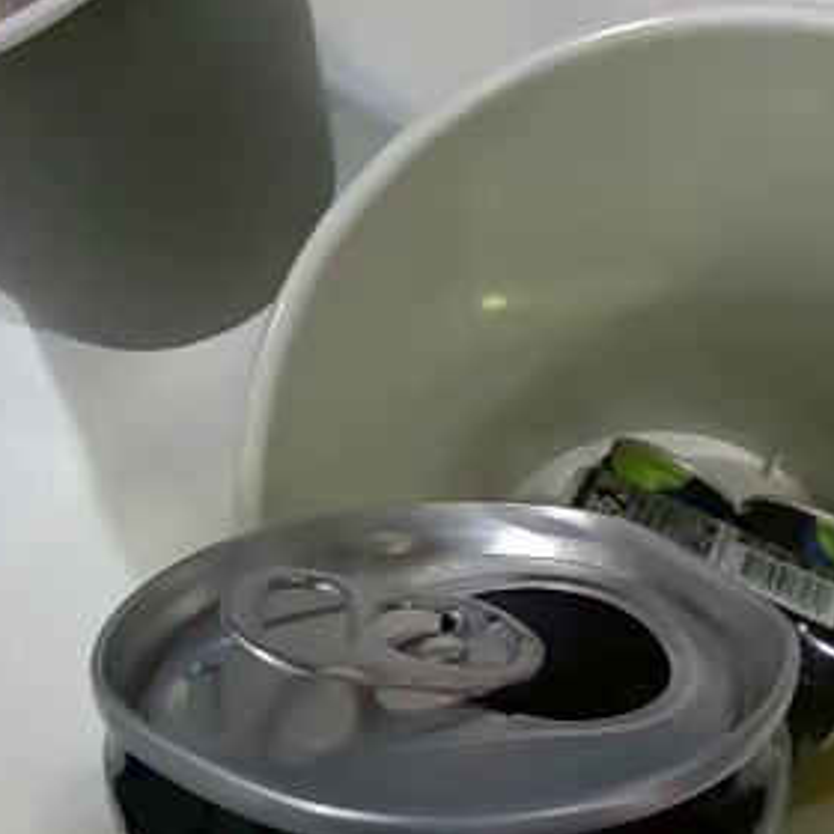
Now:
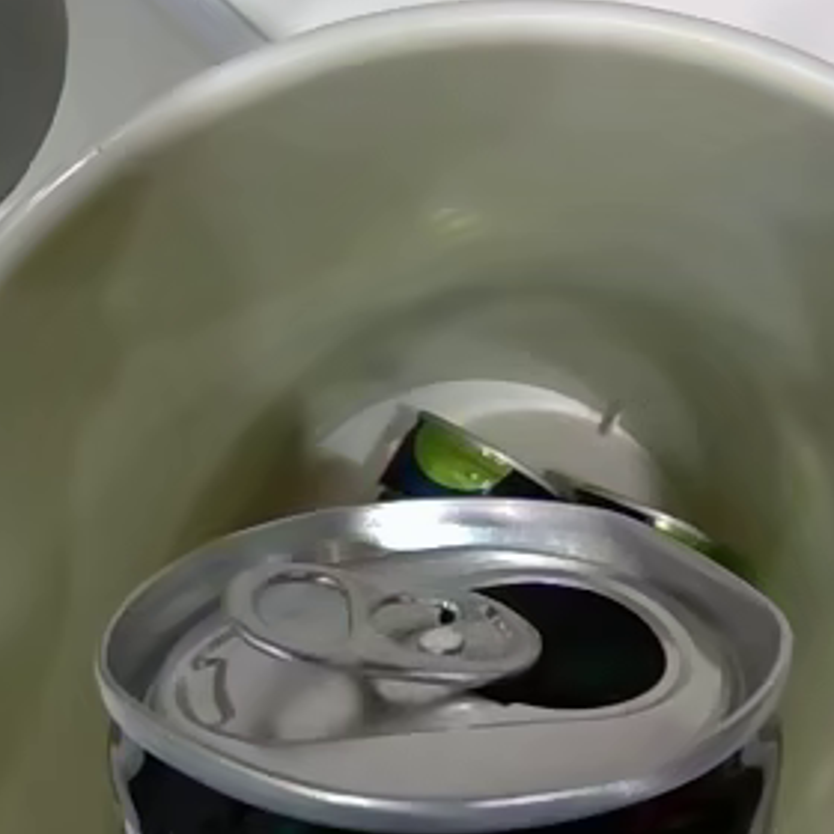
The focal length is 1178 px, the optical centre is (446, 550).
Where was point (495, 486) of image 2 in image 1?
[681, 483]
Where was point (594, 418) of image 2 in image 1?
[759, 458]
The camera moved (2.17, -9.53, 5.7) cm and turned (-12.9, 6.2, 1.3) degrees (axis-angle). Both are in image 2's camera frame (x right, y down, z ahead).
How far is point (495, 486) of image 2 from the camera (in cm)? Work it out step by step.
Same point in image 1: (681, 483)
Lens distortion: small
Corrected for the turn = (681, 483) rotated by (12.9, -6.2, -1.3) degrees = (552, 208)
Shift in y = 208 - 486 = -278 px
Pixels from centre = 208 - 550 = -342 px
Depth = (focal length * move down - pixels from centre * move ahead) / shift = (1178 * (-9.53) - (-342) * 5.7) / (-278) = (-11226.34 - (-1949.4)) / (-278) = -9276.94 / (-278) = 33.4 cm
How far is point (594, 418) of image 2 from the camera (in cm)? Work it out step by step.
Same point in image 1: (759, 458)
Lens distortion: small
Corrected for the turn = (759, 458) rotated by (12.9, -6.2, -1.3) degrees = (631, 181)
Shift in y = 181 - 418 = -237 px
Pixels from centre = 181 - 550 = -369 px
Depth = (focal length * move down - pixels from centre * move ahead) / shift = (1178 * (-9.53) - (-369) * 5.7) / (-237) = (-11226.34 - (-2103.3)) / (-237) = -9123.04 / (-237) = 38.5 cm
